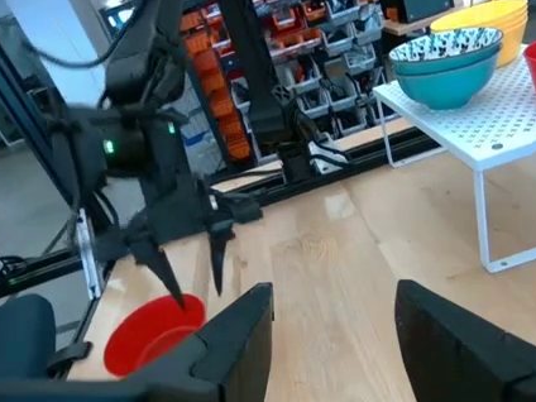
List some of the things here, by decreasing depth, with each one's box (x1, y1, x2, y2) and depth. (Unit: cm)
- orange storage bin: [209, 87, 234, 118]; 279.8 cm
- orange storage bin: [200, 71, 225, 95]; 274.3 cm
- orange storage bin: [193, 49, 220, 73]; 267.8 cm
- gray storage bin: [326, 76, 358, 111]; 236.0 cm
- gray storage bin: [344, 44, 377, 75]; 223.7 cm
- gray storage bin: [324, 23, 354, 57]; 220.7 cm
- gray storage bin: [354, 5, 383, 46]; 211.7 cm
- gray storage bin: [325, 0, 360, 27]; 211.2 cm
- teal bowl: [389, 28, 503, 75]; 48.7 cm
- teal bowl: [397, 49, 499, 110]; 43.5 cm

